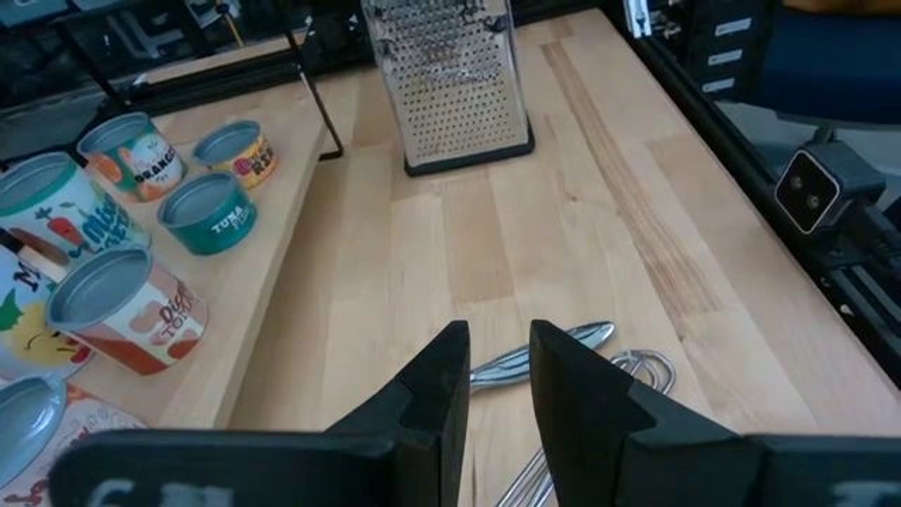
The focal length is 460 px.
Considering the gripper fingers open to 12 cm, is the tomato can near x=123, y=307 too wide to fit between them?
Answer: nope
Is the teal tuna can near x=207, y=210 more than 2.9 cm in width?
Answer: yep
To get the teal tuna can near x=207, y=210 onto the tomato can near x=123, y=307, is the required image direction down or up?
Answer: down
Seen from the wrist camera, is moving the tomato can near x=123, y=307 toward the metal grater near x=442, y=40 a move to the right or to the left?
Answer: right
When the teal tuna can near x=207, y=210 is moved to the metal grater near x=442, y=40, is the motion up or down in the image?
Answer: up
